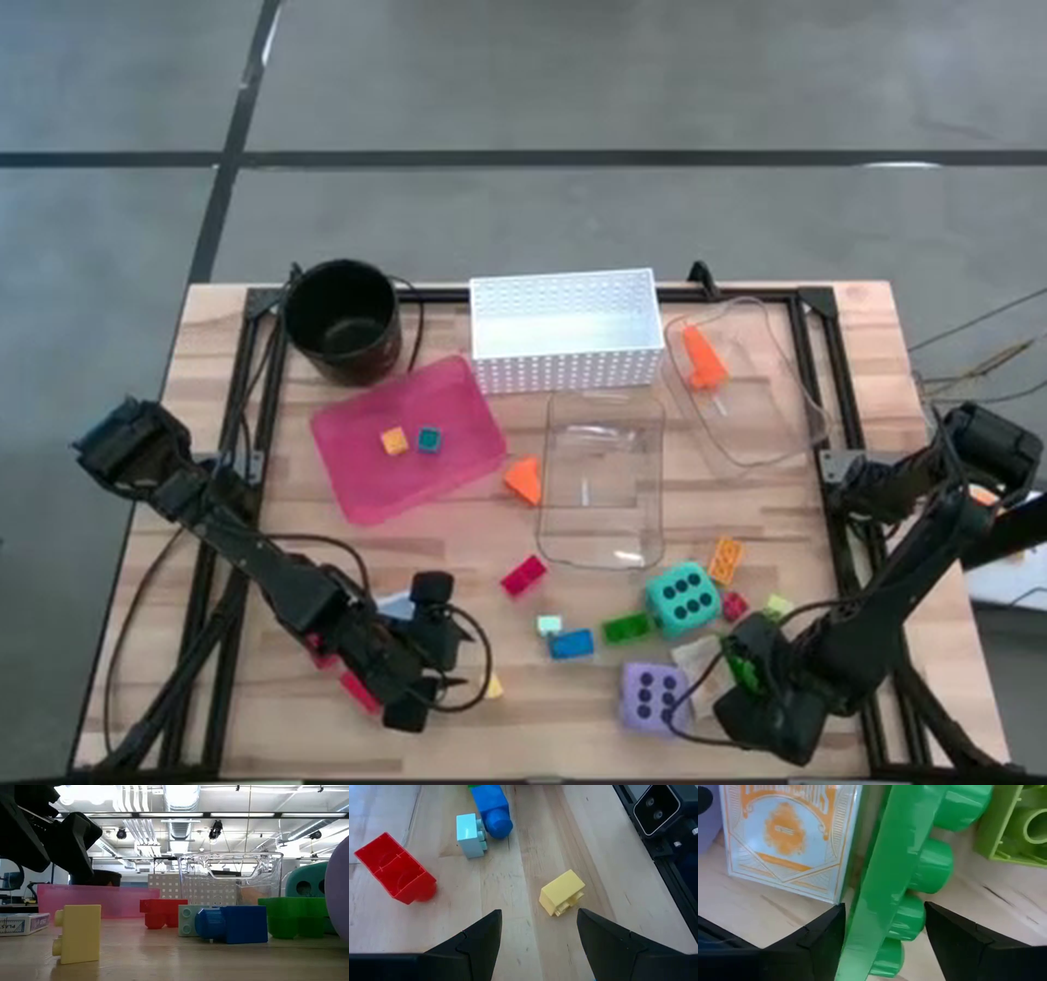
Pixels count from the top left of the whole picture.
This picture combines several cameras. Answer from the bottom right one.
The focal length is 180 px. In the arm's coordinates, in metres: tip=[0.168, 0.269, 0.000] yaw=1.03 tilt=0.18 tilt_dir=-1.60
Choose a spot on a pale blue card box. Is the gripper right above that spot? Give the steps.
Pale blue card box: pixel (791, 834)
Going straight down, the gripper lands at: (888, 913)
Error right in the picture ≈ -0.049 m
Error up in the picture ≈ 0.048 m
Picture right, in the arm's axes = (cos(yaw), sin(yaw)) = (cos(1.03), sin(1.03)) = (0.515, 0.857)
Picture up, in the arm's axes = (-sin(yaw), cos(yaw)) = (-0.857, 0.515)
Move = error right * picture right + error up * picture up = -0.049 * (0.515, 0.857) + 0.048 * (-0.857, 0.515) = (-0.066, -0.017) m
New position = tip + move = (0.168, 0.269) + (-0.066, -0.017) = (0.102, 0.252) m
Distance to move = sqrt((-0.066)^2 + (-0.017)^2) = 0.068 m
Lined up (within 0.02 m)? 0.068 >= 0.02, so no
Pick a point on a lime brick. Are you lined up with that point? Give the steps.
Lime brick: pixel (1019, 823)
Going straight down, the gripper lands at: (888, 913)
Error right in the picture ≈ 0.052 m
Error up in the picture ≈ 0.055 m
Picture right, in the arm's axes = (cos(yaw), sin(yaw)) = (cos(1.03), sin(1.03)) = (0.515, 0.857)
Picture up, in the arm's axes = (-sin(yaw), cos(yaw)) = (-0.857, 0.515)
Move = error right * picture right + error up * picture up = 0.052 * (0.515, 0.857) + 0.055 * (-0.857, 0.515) = (-0.020, 0.073) m
New position = tip + move = (0.168, 0.269) + (-0.020, 0.073) = (0.148, 0.342) m
Distance to move = sqrt((-0.020)^2 + 0.073^2) = 0.076 m
Lined up (within 0.02 m)? 0.076 >= 0.02, so no
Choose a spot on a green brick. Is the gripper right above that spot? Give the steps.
Green brick: pixel (888, 878)
Going straight down, the gripper lands at: (888, 913)
Error right in the picture ≈ 0.000 m
Error up in the picture ≈ 0.031 m
Picture right, in the arm's axes = (cos(yaw), sin(yaw)) = (cos(1.03), sin(1.03)) = (0.515, 0.857)
Picture up, in the arm's axes = (-sin(yaw), cos(yaw)) = (-0.857, 0.515)
Move = error right * picture right + error up * picture up = 0.000 * (0.515, 0.857) + 0.031 * (-0.857, 0.515) = (-0.027, 0.016) m
New position = tip + move = (0.168, 0.269) + (-0.027, 0.016) = (0.141, 0.285) m
Distance to move = sqrt((-0.027)^2 + 0.016^2) = 0.031 m
Lined up (within 0.02 m)? 0.031 >= 0.02, so no
